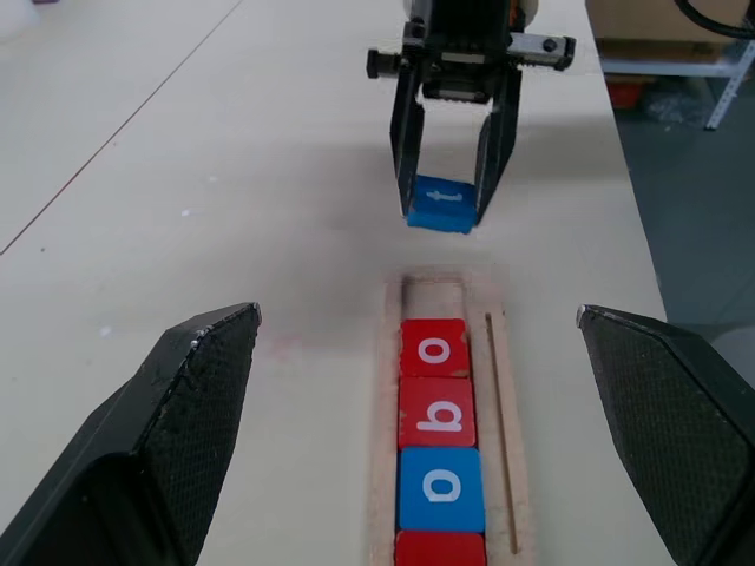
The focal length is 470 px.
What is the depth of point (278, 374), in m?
0.214
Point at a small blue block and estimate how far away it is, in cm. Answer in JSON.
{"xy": [439, 478], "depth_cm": 17.5}
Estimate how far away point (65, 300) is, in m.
0.247
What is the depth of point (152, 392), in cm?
6.3
